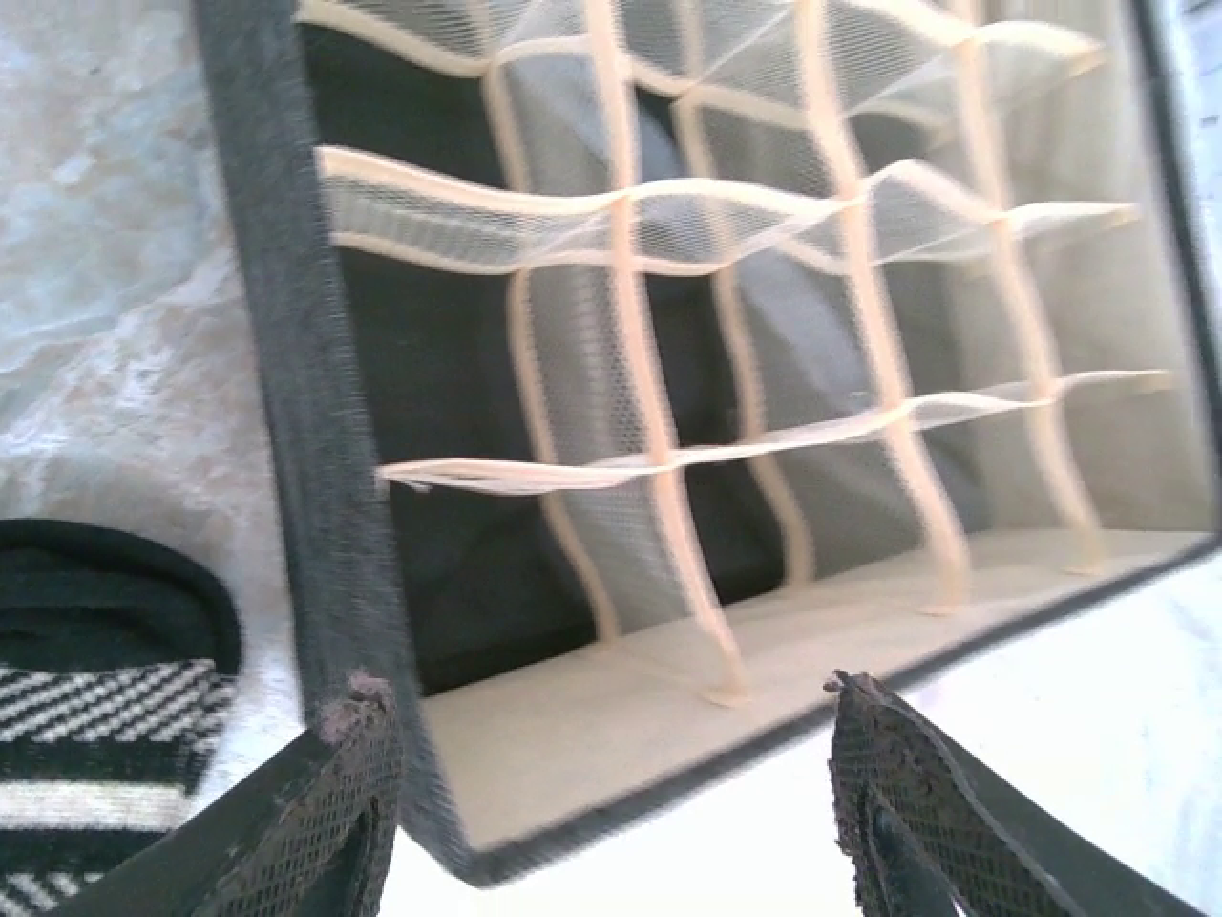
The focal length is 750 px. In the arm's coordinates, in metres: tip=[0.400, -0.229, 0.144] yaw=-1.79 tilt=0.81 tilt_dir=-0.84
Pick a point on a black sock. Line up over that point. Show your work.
Black sock: at (121, 640)
Going straight down, the gripper lands at: (364, 638)
Gap right in the picture ≈ -0.058 m
Gap up in the picture ≈ 0.003 m
Picture right, in the arm's axes = (cos(yaw), sin(yaw)) = (cos(-1.79), sin(-1.79)) = (-0.217, -0.976)
Picture up, in the arm's axes = (-sin(yaw), cos(yaw)) = (0.976, -0.217)
Move = gap right × picture right + gap up × picture up = -0.058 × (-0.217, -0.976) + 0.003 × (0.976, -0.217) = (0.016, 0.056) m
Target = tip + move = (0.400, -0.229) + (0.016, 0.056) = (0.416, -0.173) m
Distance to move = √(0.016² + 0.056²) = 0.058 m
Already lined up (within 0.02 m)? 0.058 ≥ 0.02, so no
